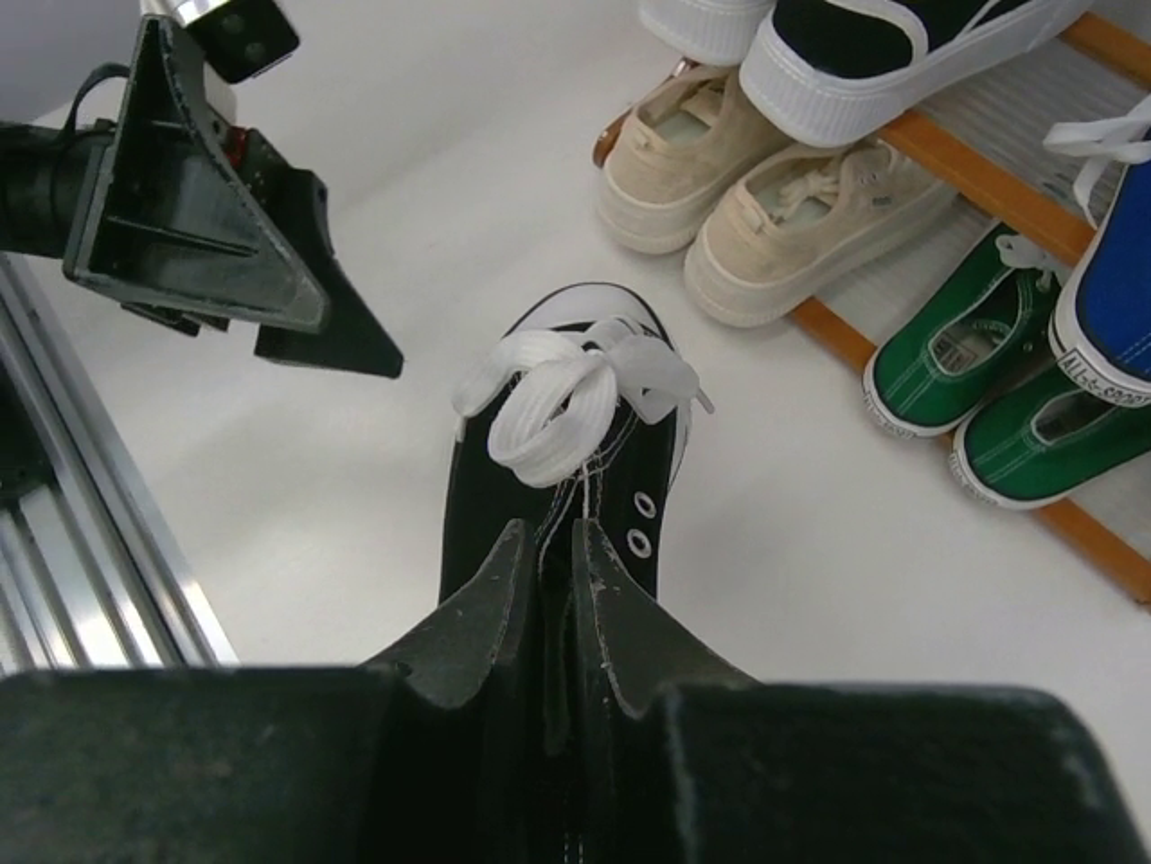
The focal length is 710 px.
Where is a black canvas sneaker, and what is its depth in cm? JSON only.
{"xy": [833, 67], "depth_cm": 33.0}
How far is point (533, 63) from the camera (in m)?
0.616
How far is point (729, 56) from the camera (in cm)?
38.3
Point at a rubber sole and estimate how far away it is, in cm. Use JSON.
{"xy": [820, 108], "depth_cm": 34.3}
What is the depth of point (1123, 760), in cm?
40.3
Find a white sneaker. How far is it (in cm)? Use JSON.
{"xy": [813, 215], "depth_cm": 44.1}
